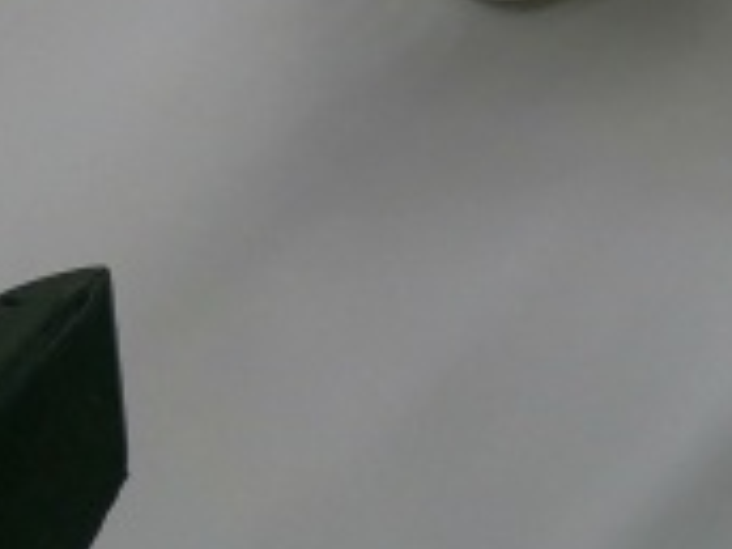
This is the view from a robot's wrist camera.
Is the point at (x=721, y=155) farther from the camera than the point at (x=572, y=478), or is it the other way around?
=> the point at (x=721, y=155)
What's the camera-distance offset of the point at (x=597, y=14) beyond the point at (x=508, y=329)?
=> about 5.4 centimeters
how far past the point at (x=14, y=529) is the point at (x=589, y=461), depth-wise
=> about 15.1 centimeters
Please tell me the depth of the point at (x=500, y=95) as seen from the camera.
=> about 29.7 centimeters
